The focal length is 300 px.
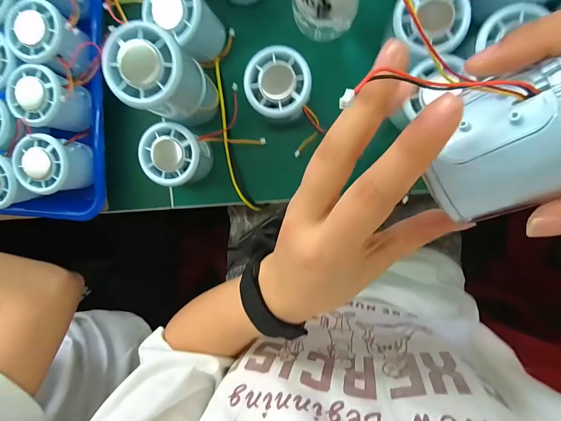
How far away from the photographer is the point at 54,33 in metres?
0.259

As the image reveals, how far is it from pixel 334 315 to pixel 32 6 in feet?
1.402

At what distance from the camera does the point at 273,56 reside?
10.01 inches

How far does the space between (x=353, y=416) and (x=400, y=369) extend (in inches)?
2.40

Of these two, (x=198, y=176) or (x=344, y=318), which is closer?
(x=198, y=176)

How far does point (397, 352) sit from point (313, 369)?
0.080 m

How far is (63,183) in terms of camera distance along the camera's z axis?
28.3 cm

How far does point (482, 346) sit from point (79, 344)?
1.659 ft

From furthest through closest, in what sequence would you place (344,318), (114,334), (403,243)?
(114,334)
(344,318)
(403,243)

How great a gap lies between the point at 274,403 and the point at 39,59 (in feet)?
1.187

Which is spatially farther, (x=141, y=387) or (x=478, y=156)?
(x=141, y=387)

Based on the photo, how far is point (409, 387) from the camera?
0.238m

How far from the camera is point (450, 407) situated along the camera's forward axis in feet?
0.708

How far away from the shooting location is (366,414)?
223 millimetres

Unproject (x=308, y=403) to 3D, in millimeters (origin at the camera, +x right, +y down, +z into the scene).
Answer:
(20, 145, 229)

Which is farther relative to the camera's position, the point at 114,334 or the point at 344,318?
the point at 114,334

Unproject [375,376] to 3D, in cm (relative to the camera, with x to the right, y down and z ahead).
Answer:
(7.9, 13.9, 25.8)

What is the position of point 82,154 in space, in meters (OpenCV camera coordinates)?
(-0.212, -0.060, 0.308)

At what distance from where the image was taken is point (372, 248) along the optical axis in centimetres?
17.5

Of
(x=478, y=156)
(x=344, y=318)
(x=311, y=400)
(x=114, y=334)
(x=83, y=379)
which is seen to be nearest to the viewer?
(x=478, y=156)

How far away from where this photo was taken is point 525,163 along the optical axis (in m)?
0.117

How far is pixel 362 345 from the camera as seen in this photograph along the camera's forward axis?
299mm

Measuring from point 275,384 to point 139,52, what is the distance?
0.271 metres
